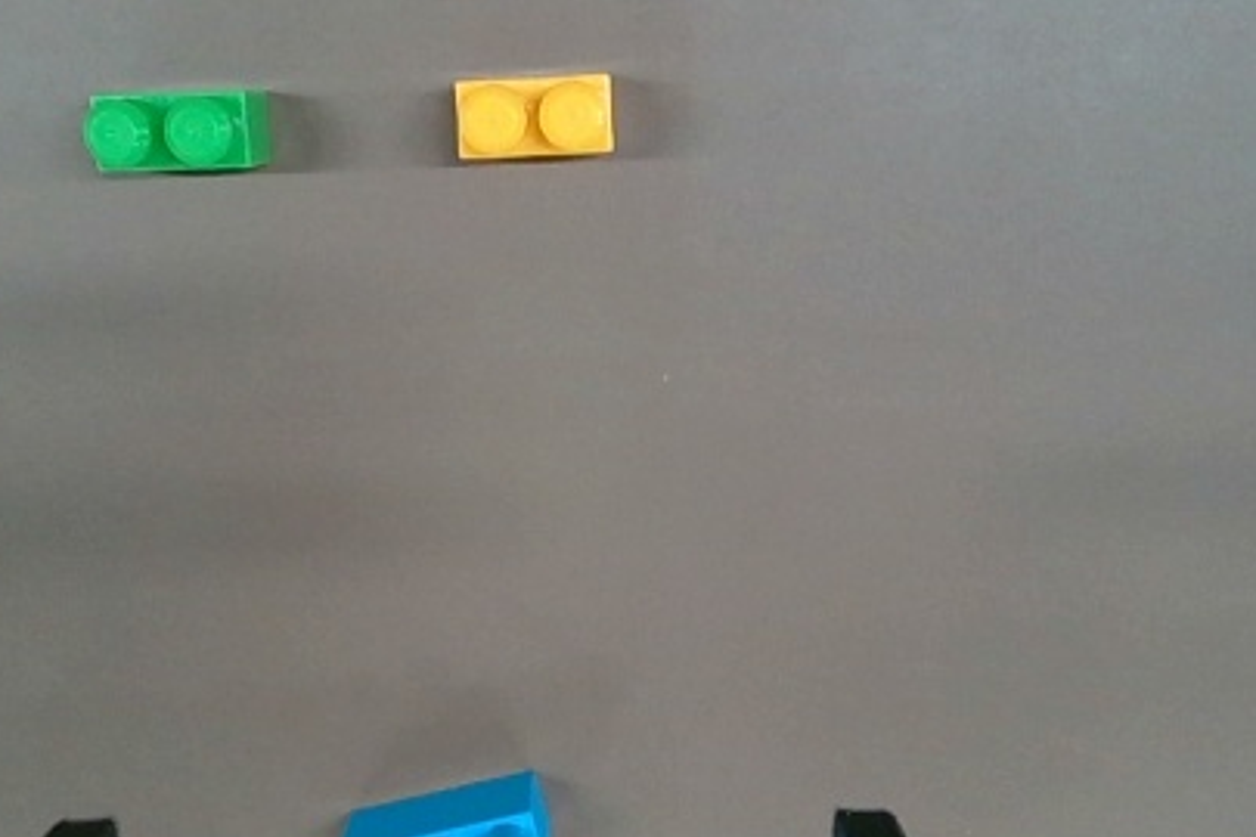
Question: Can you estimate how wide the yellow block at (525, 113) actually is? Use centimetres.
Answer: about 3.1 centimetres

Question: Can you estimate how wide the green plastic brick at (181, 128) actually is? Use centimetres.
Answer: about 3.1 centimetres

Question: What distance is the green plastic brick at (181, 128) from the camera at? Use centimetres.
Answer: about 47.3 centimetres

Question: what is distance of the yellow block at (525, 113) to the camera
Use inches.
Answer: about 18.6 inches

